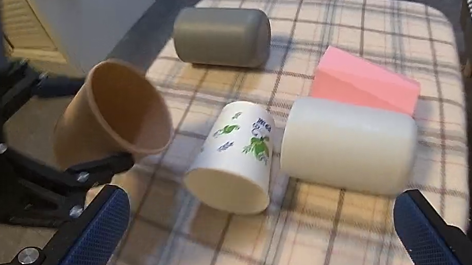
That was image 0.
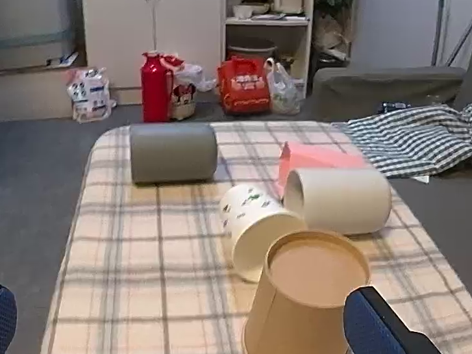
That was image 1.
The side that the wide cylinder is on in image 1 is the left.
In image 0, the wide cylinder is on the right.
